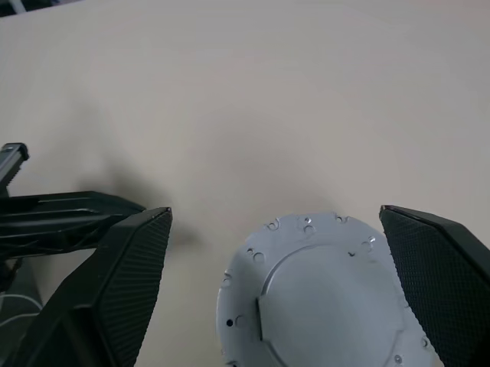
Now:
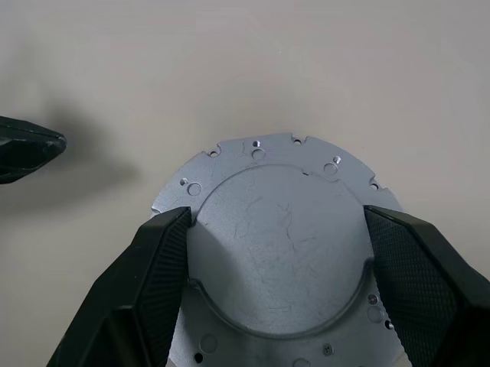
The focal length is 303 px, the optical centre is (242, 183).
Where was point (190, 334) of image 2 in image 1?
out of view
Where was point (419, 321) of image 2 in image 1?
on the gripper
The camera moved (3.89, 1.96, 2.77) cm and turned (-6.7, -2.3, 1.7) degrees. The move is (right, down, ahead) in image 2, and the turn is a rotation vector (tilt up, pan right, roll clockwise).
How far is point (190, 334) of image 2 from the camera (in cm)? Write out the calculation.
Match in image 1: out of view, so can't triangulate
Depth by eye ≈ 8.5 cm
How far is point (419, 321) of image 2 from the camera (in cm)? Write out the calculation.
Match in image 1: it moves with the camera, so can't triangulate
Depth by eye ≈ 6.7 cm
